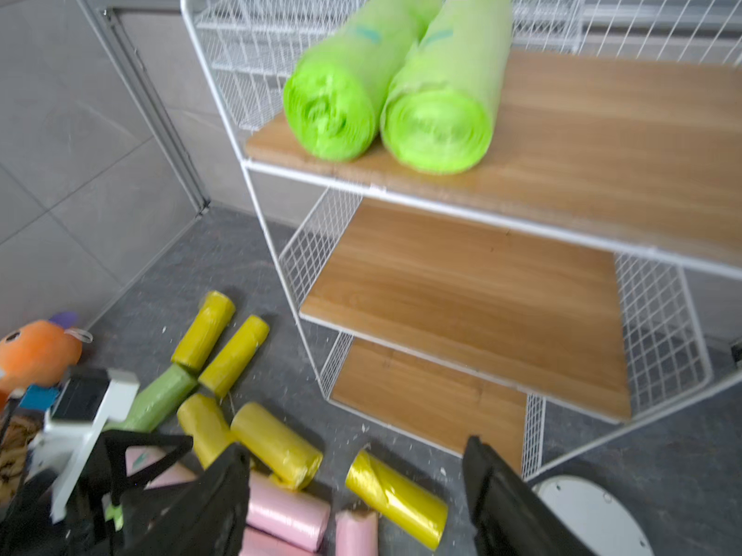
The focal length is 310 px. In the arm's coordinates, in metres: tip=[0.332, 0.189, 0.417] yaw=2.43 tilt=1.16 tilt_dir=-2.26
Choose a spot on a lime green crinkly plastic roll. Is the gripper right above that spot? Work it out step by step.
Lime green crinkly plastic roll: pixel (337, 85)
Where the gripper would land: (379, 535)
Error right in the image ≈ -0.011 m
Error up in the image ≈ 0.137 m
Image right, in the arm's axes = (cos(yaw), sin(yaw)) = (cos(2.43), sin(2.43)) = (-0.757, 0.653)
Image up, in the arm's axes = (-sin(yaw), cos(yaw)) = (-0.653, -0.757)
Move = error right * image right + error up * image up = -0.011 * (-0.757, 0.653) + 0.137 * (-0.653, -0.757) = (-0.081, -0.111) m
New position = tip + move = (0.332, 0.189) + (-0.081, -0.111) = (0.251, 0.078) m
Distance to move = sqrt((-0.081)^2 + (-0.111)^2) = 0.137 m
Lined up (within 0.02 m)? 0.137 >= 0.02, so no
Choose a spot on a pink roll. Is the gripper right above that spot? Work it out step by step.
Pink roll: pixel (355, 526)
Where the gripper would land: (379, 535)
Error right in the image ≈ -0.029 m
Error up in the image ≈ 0.007 m
Image right, in the arm's axes = (cos(yaw), sin(yaw)) = (cos(2.43), sin(2.43)) = (-0.757, 0.653)
Image up, in the arm's axes = (-sin(yaw), cos(yaw)) = (-0.653, -0.757)
Move = error right * image right + error up * image up = -0.029 * (-0.757, 0.653) + 0.007 * (-0.653, -0.757) = (0.017, -0.024) m
New position = tip + move = (0.332, 0.189) + (0.017, -0.024) = (0.349, 0.165) m
Distance to move = sqrt(0.017^2 + (-0.024)^2) = 0.029 m
Lined up (within 0.02 m)? 0.029 >= 0.02, so no
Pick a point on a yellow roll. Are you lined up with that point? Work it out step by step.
Yellow roll: pixel (393, 495)
Where the gripper would land: (379, 535)
Error right in the image ≈ 0.018 m
Error up in the image ≈ 0.036 m
Image right, in the arm's axes = (cos(yaw), sin(yaw)) = (cos(2.43), sin(2.43)) = (-0.757, 0.653)
Image up, in the arm's axes = (-sin(yaw), cos(yaw)) = (-0.653, -0.757)
Move = error right * image right + error up * image up = 0.018 * (-0.757, 0.653) + 0.036 * (-0.653, -0.757) = (-0.037, -0.015) m
New position = tip + move = (0.332, 0.189) + (-0.037, -0.015) = (0.295, 0.174) m
Distance to move = sqrt((-0.037)^2 + (-0.015)^2) = 0.040 m
Lined up (within 0.02 m)? 0.040 >= 0.02, so no
